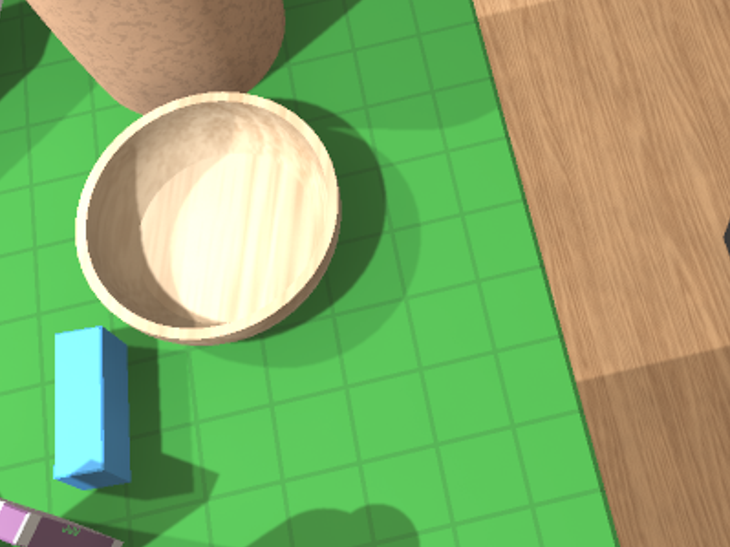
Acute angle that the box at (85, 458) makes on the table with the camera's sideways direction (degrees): 83
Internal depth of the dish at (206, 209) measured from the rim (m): 0.029
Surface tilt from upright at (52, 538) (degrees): 0
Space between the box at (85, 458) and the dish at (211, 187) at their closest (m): 0.006
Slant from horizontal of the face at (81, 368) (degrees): 0
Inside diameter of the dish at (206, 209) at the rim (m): 0.098
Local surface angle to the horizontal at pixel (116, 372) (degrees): 90
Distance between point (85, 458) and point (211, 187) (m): 0.125
